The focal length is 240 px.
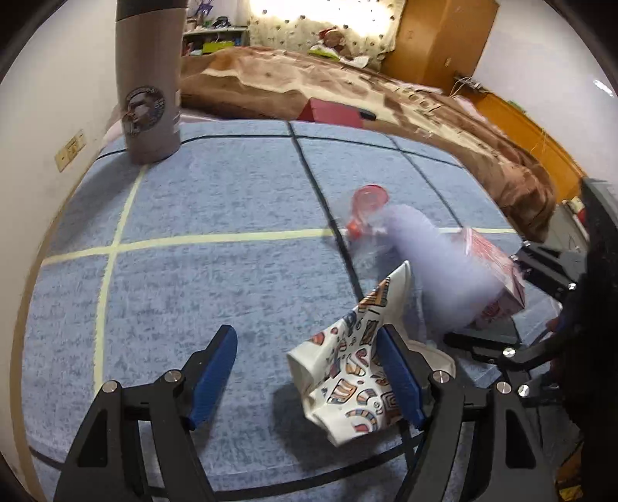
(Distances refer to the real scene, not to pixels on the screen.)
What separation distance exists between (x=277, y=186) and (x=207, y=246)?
0.08 m

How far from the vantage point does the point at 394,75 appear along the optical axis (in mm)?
1634

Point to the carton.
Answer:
[498,270]

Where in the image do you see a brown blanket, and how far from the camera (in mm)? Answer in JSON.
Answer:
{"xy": [347, 85], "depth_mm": 677}

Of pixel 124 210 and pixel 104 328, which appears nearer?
pixel 104 328

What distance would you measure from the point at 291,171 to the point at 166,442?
220mm

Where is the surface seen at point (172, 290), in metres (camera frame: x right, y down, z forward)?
(-0.079, 0.014, 0.125)

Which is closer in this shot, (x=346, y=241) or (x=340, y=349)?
(x=340, y=349)

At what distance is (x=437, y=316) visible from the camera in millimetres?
135

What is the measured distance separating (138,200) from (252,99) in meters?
0.39

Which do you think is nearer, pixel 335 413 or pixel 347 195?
pixel 335 413

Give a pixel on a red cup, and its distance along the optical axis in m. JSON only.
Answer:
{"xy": [369, 200], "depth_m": 0.157}

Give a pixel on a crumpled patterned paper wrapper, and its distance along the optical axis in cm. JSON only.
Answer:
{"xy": [349, 380], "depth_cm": 9.7}

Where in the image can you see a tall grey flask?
(152, 81)

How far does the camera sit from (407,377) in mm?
75

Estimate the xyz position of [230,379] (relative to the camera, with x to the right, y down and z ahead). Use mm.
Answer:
(-38, 56, 106)

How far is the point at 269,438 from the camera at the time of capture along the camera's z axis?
0.09m

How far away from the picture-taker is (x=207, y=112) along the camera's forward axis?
0.34 metres

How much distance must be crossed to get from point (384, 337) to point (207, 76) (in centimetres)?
66.9

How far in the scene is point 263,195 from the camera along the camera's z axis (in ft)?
0.61

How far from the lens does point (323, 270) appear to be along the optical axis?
0.509ft

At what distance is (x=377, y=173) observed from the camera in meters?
0.24
